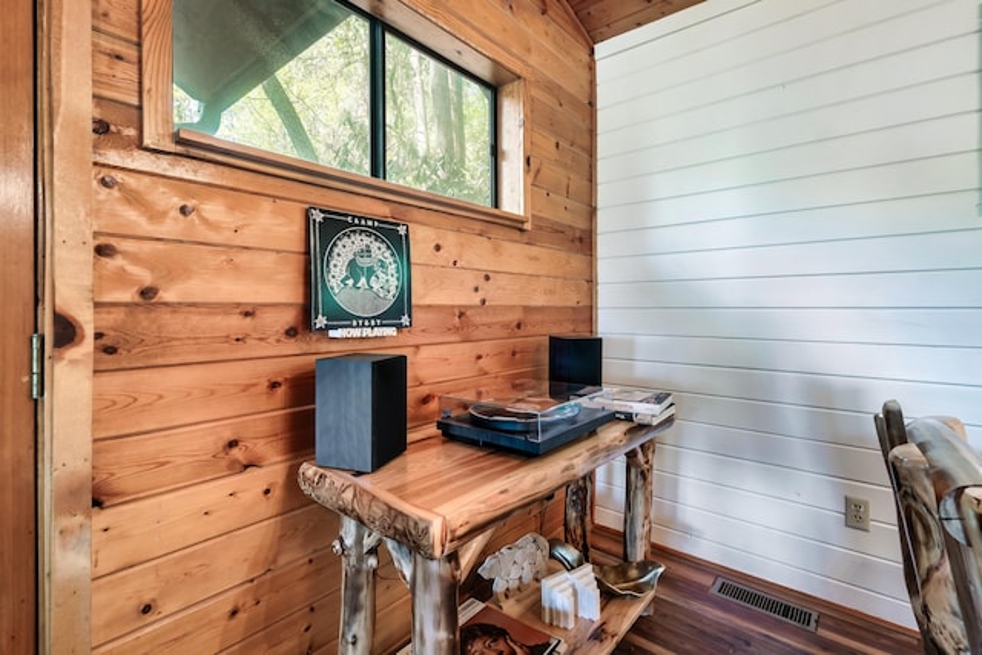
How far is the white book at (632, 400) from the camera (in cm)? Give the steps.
Endpoints: (581, 397), (673, 402)
Physical size: about 33.0 cm
Apparent size = sqrt((673 - 581)^2 + (402 - 397)^2) = 92 px
Focal length: about 440 px
Distance from the camera = focal length * physical size / apparent size = 440 * 33.0 / 92 = 157.8 cm
